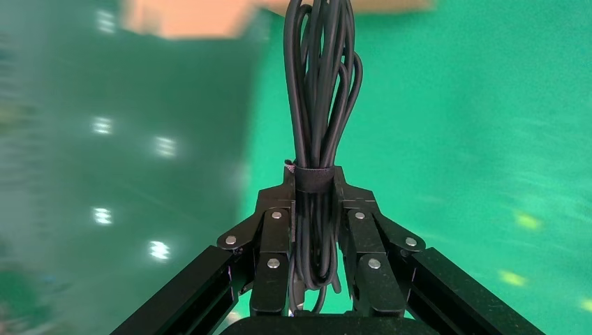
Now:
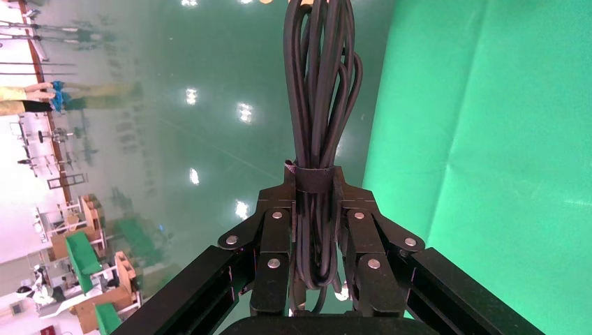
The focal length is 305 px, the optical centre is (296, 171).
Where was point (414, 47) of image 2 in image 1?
hidden
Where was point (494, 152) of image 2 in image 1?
hidden
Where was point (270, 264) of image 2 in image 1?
on the gripper
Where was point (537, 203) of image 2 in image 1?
hidden
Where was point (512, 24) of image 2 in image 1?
[369, 80]
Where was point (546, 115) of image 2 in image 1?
[401, 162]
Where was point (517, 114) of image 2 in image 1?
[379, 160]
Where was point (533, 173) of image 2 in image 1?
[396, 215]
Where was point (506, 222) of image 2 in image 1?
hidden
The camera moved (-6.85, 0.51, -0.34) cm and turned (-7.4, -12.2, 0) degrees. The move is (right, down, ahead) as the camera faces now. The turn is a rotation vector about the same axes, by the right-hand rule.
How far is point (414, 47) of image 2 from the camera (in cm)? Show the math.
Match in image 1: hidden, so can't triangulate
Depth ≈ 38.1 cm
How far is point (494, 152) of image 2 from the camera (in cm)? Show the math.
Match in image 1: hidden, so can't triangulate
Depth ≈ 34.7 cm
